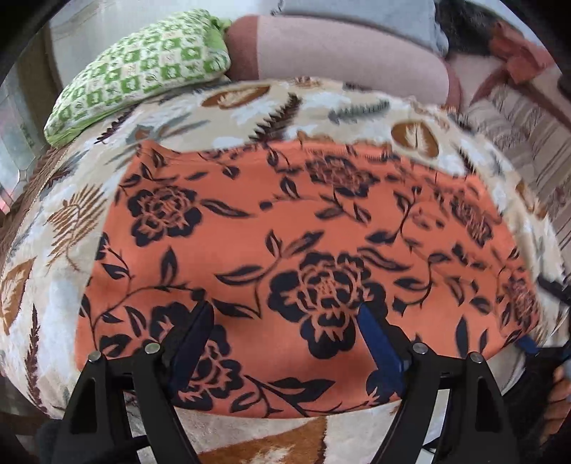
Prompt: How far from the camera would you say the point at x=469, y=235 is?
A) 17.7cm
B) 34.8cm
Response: A)

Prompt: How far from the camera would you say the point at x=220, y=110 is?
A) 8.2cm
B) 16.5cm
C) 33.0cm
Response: C)

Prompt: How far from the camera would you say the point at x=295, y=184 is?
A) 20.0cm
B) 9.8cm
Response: A)

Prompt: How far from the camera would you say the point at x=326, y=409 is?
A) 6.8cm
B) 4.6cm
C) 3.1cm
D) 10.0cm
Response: D)

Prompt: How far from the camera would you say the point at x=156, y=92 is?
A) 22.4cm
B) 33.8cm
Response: B)

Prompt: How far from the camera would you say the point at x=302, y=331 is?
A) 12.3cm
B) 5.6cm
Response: A)

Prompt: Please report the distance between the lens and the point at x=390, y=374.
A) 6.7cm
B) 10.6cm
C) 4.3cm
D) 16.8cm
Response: A)

